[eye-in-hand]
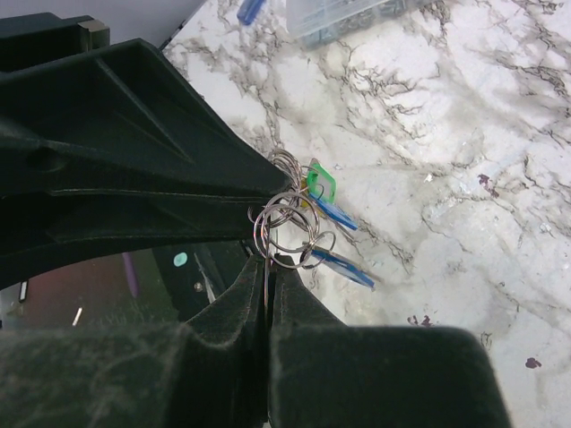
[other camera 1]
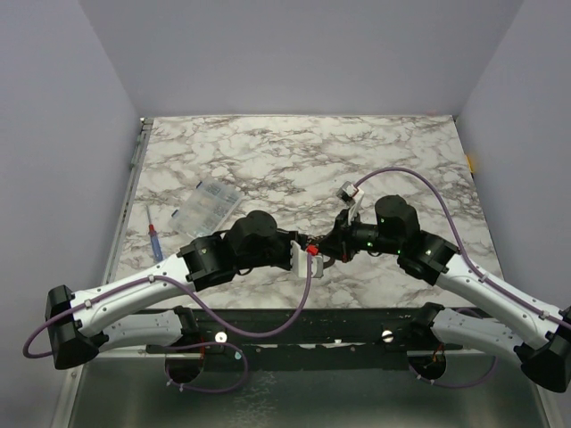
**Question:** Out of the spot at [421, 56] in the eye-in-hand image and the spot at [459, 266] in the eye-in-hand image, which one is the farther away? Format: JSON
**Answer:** {"estimate": "spot at [421, 56] in the eye-in-hand image"}

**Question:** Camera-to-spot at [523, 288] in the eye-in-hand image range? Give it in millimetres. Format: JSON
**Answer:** {"estimate_mm": 274}

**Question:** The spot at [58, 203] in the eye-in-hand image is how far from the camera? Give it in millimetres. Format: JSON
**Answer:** {"estimate_mm": 127}

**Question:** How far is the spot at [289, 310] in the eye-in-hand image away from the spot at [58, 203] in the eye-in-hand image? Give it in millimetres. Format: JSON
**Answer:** {"estimate_mm": 97}

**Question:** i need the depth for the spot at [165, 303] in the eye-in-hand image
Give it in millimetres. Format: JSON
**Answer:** {"estimate_mm": 456}

